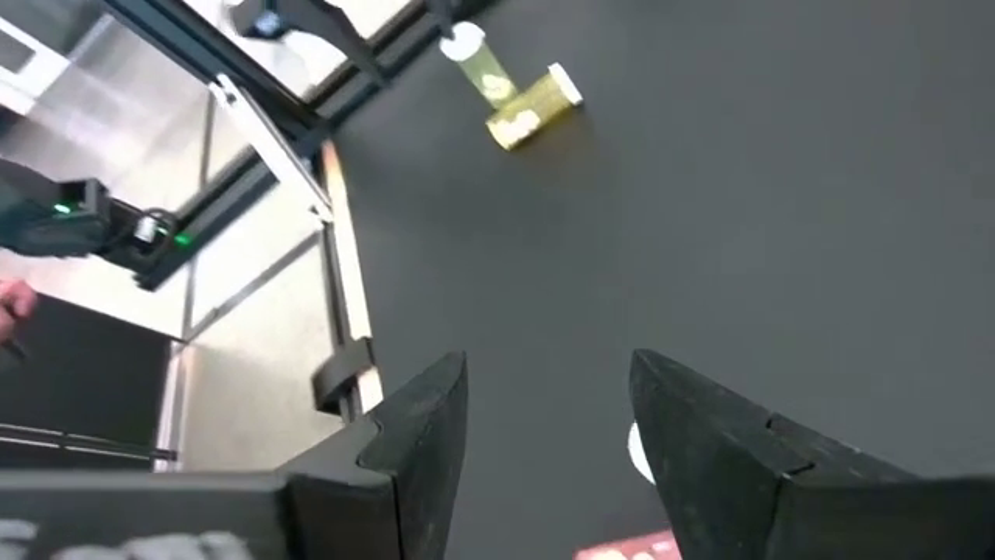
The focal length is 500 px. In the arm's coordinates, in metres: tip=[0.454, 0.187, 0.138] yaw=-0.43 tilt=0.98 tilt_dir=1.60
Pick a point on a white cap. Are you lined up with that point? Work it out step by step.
White cap: pixel (457, 47)
Spot straight below the gripper: (707, 457)
Gap right in the image ≈ -0.101 m
Gap up in the image ≈ 0.266 m
Image right, in the arm's axes = (cos(yaw), sin(yaw)) = (cos(-0.43), sin(-0.43)) = (0.909, -0.417)
Image up, in the arm's axes = (-sin(yaw), cos(yaw)) = (0.417, 0.909)
Move = gap right · image right + gap up · image up = -0.101 · (0.909, -0.417) + 0.266 · (0.417, 0.909) = (0.019, 0.284) m
Target = tip + move = (0.454, 0.187) + (0.019, 0.284) = (0.473, 0.471) m
Distance to move = √(0.019² + 0.284²) = 0.285 m
Lined up (within 0.02 m)? 0.285 ≥ 0.02, so no
